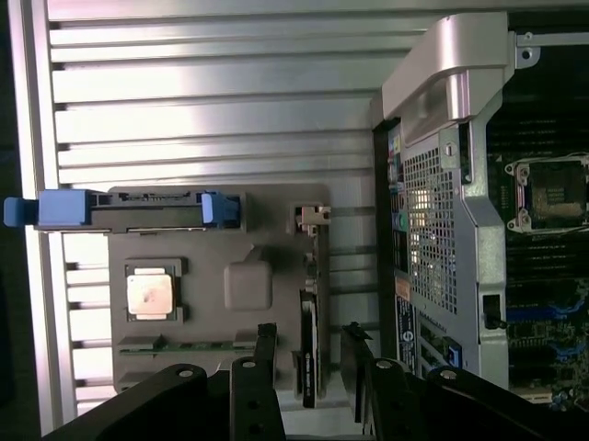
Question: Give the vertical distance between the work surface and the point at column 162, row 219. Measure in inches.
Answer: 6.2 inches.

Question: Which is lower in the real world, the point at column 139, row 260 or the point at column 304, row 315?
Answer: The point at column 139, row 260.

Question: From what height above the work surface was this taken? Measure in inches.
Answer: 14.4 inches.

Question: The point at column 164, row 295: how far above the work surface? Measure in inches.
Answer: 0.9 inches.

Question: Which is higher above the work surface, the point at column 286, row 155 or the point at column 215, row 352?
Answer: The point at column 215, row 352.

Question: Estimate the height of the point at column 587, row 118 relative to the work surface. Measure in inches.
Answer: 0.7 inches.

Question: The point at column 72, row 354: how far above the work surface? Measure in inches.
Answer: 0.0 inches.

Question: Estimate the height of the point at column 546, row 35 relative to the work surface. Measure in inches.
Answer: 6.5 inches.

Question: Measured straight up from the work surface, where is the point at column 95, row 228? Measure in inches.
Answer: 6.1 inches.

